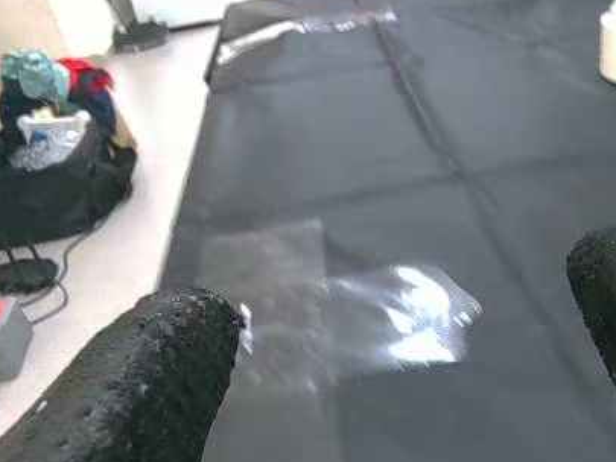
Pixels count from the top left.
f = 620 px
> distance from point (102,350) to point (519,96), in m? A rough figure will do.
0.37m
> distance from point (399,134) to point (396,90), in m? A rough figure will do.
0.08m
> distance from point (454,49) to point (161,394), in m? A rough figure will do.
0.48m
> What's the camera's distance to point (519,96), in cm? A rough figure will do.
40cm
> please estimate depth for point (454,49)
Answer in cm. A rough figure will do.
50cm
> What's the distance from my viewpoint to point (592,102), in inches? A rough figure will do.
15in
